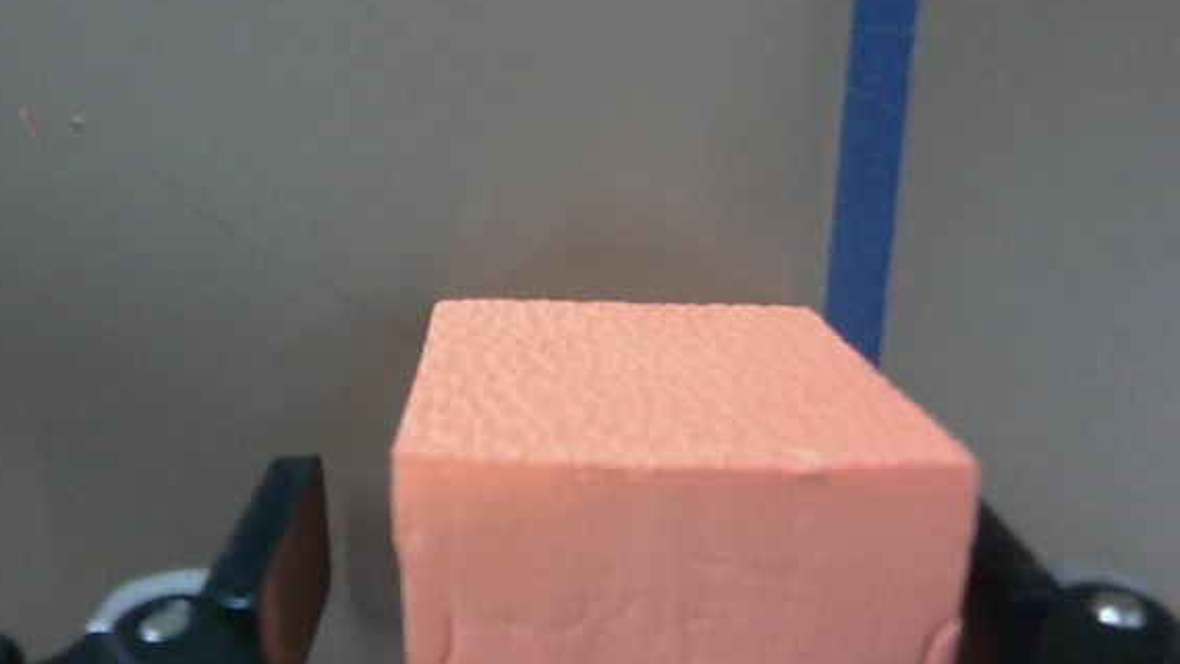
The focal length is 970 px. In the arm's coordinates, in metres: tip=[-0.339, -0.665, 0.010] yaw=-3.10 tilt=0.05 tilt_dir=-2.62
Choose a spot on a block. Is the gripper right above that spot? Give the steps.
Block: at (683, 523)
Going straight down, the gripper lands at: (603, 485)
Error right in the picture ~ 0.003 m
Error up in the picture ~ 0.022 m (measured parallel to the ground, though from here the point appears below the landing spot)
Picture right, in the arm's axes = (cos(yaw), sin(yaw)) = (cos(-3.10), sin(-3.10)) = (-0.999, -0.042)
Picture up, in the arm's axes = (-sin(yaw), cos(yaw)) = (0.042, -0.999)
Move = error right * picture right + error up * picture up = 0.003 * (-0.999, -0.042) + 0.022 * (0.042, -0.999) = (-0.002, -0.022) m
Target = tip + move = (-0.339, -0.665) + (-0.002, -0.022) = (-0.341, -0.687) m
Distance to move = sqrt((-0.002)**2 + (-0.022)**2) = 0.022 m
Lined up (within 0.02 m)? 0.022 >= 0.02, so no
